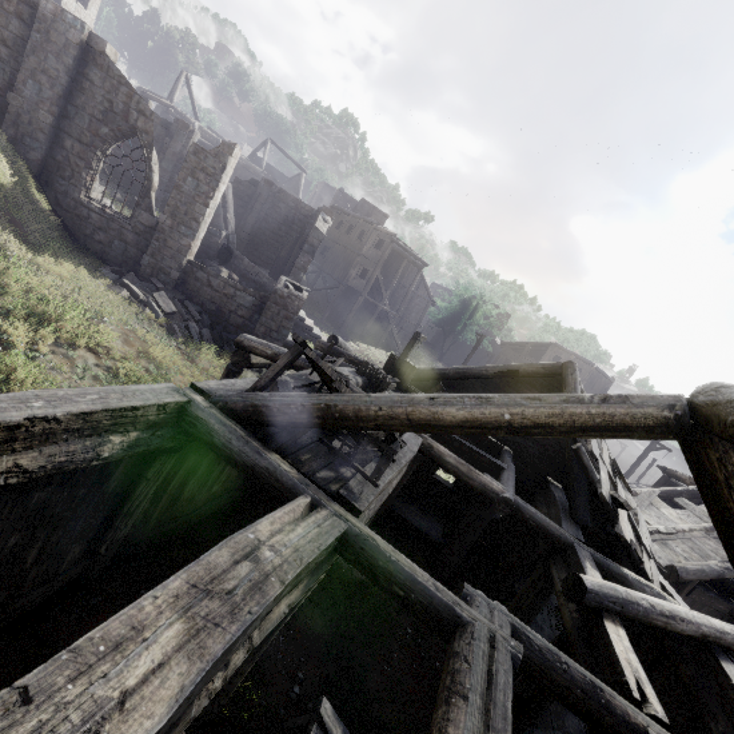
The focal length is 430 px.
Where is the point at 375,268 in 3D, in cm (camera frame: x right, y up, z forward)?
(74, 867, 3870)

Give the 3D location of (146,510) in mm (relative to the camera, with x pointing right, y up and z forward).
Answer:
(-3354, -2185, 6332)

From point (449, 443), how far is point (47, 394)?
909cm

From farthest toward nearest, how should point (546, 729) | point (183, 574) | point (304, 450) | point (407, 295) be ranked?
point (407, 295) > point (546, 729) > point (304, 450) > point (183, 574)

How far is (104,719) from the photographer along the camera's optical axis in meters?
1.92

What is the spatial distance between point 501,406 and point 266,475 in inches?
107

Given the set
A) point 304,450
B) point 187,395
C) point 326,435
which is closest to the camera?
point 187,395

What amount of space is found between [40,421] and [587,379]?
1939 inches

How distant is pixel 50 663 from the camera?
2008 mm

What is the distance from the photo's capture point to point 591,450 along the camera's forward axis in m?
9.56

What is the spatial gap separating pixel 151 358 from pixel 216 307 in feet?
18.2

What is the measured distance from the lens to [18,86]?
1422cm

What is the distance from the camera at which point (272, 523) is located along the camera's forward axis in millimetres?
4008

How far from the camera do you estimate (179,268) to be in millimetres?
16517

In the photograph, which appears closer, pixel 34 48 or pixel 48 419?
pixel 48 419

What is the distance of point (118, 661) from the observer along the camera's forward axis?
7.15 feet

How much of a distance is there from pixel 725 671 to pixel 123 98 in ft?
70.9

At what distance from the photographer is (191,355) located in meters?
14.2

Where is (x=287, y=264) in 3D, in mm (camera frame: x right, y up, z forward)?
(-5127, 6494, 27787)

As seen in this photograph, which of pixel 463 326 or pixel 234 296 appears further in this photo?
pixel 463 326

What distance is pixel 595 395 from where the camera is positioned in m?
4.08

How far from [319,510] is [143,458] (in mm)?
2458

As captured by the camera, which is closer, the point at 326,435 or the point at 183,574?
the point at 183,574
